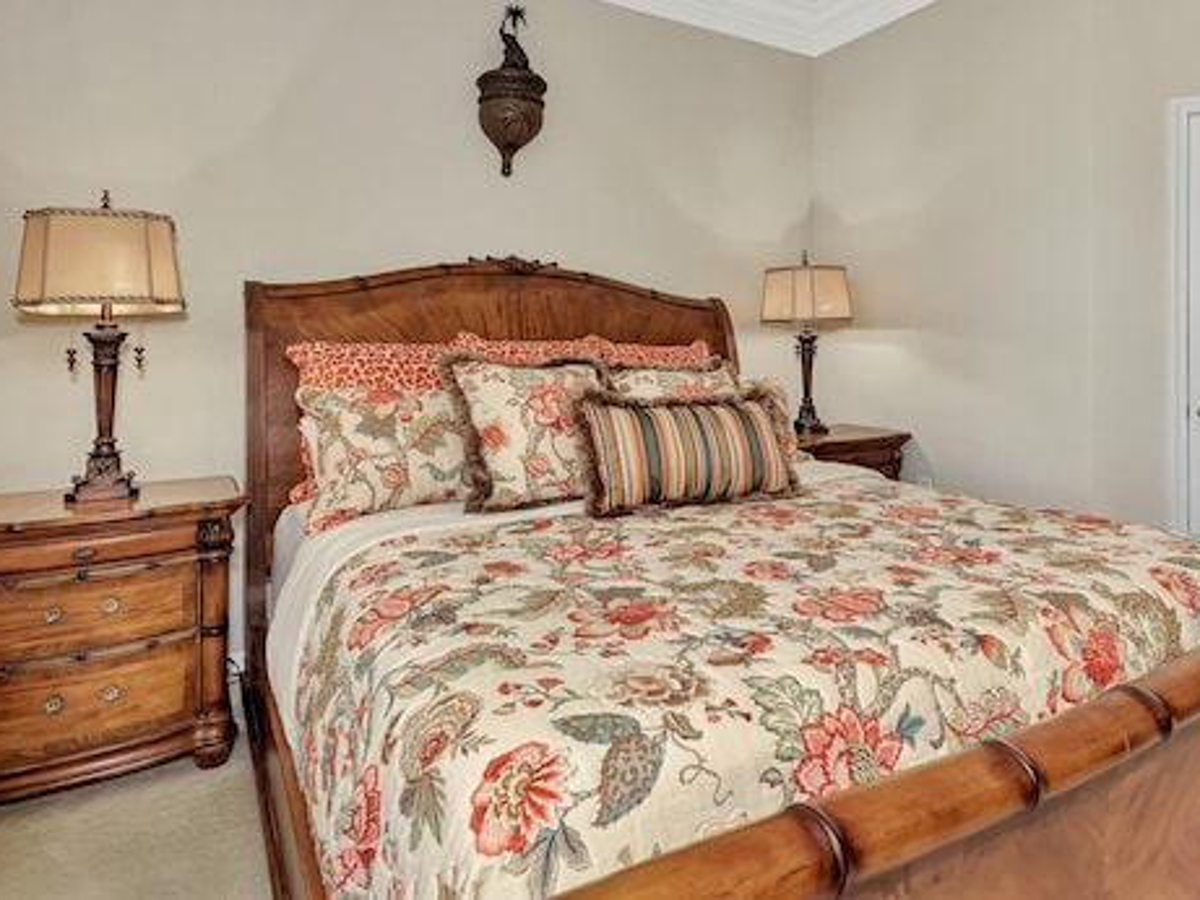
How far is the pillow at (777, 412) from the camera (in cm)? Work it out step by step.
Opposite edges: (755, 378), (810, 460)
Physical size: about 32.3 cm
Size in pixels = sqrt((810 - 755)^2 + (460 - 378)^2) = 99 px
Focal length: about 830 px
Depth = focal length * physical size / size in pixels = 830 * 32.3 / 99 = 270.8 cm
